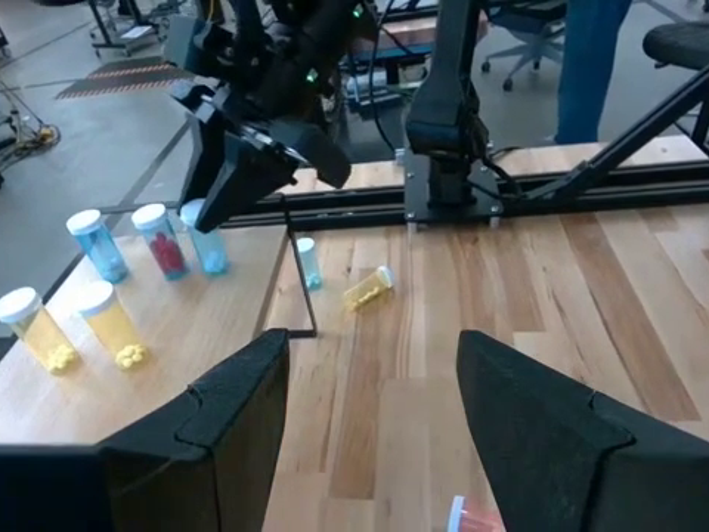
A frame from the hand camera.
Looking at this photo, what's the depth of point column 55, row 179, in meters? 2.970 meters.
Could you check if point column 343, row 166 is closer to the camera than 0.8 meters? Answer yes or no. Yes.
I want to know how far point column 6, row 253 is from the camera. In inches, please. 92.5 inches.
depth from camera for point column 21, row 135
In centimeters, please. 348.0 centimeters.
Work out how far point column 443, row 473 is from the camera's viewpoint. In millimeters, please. 385 millimeters.
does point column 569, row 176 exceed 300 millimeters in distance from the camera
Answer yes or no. Yes.
